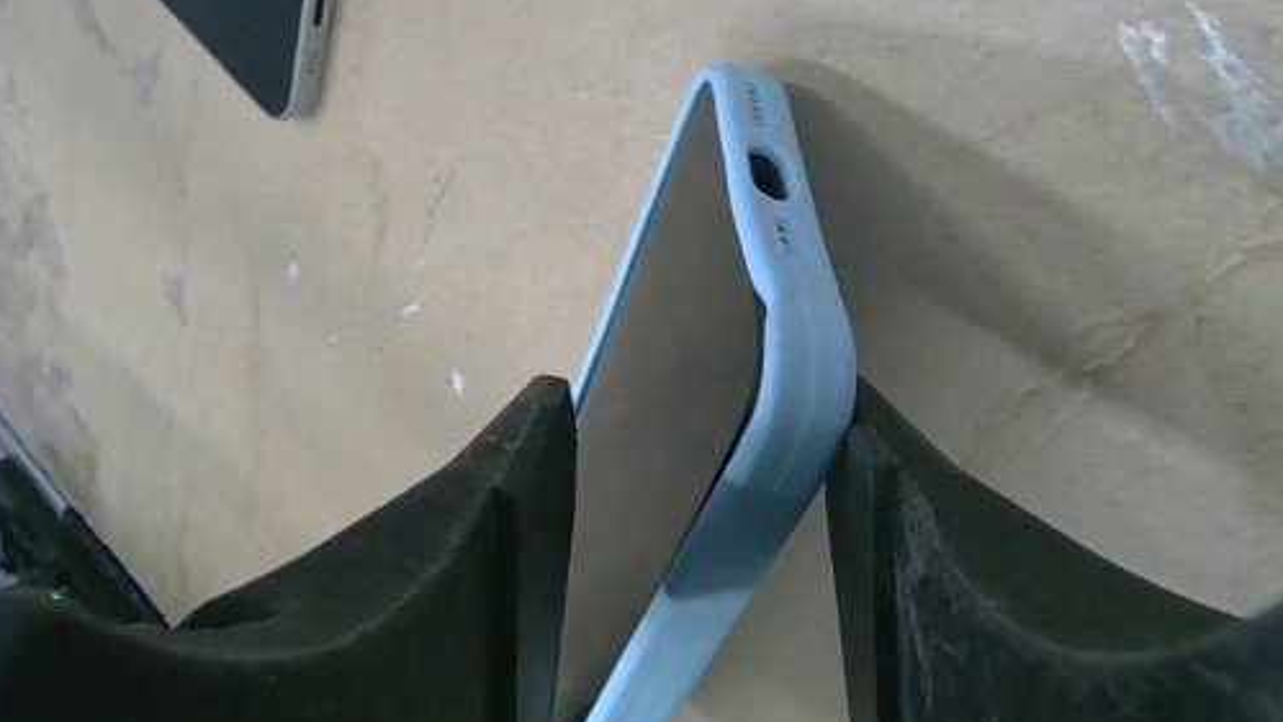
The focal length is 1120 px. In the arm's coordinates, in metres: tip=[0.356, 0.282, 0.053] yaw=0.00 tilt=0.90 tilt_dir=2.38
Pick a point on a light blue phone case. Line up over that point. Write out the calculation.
Light blue phone case: pixel (808, 355)
Where the gripper would land: (700, 396)
Error right in the image: about 0.021 m
Error up in the image: about 0.013 m
Image right, in the arm's axes = (cos(yaw), sin(yaw)) = (cos(0.00), sin(0.00)) = (1.000, 0.000)
Image up, in the arm's axes = (-sin(yaw), cos(yaw)) = (0.000, 1.000)
Move = error right * image right + error up * image up = 0.021 * (1.000, 0.000) + 0.013 * (0.000, 1.000) = (0.021, 0.013) m
Goal = tip + move = (0.356, 0.282) + (0.021, 0.013) = (0.377, 0.295) m
Length of the move = sqrt(0.021^2 + 0.013^2) = 0.025 m
Lined up already (within 0.02 m)? 0.025 >= 0.02, so no
